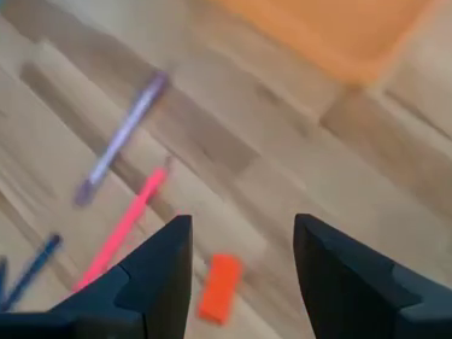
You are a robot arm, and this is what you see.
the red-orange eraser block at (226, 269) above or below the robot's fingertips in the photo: Below
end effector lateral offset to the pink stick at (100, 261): 10.2 cm to the left
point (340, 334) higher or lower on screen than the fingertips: Lower
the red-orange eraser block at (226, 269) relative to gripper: 0.1 cm to the left / 11.8 cm down / 14.5 cm forward
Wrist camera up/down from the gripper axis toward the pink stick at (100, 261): Down
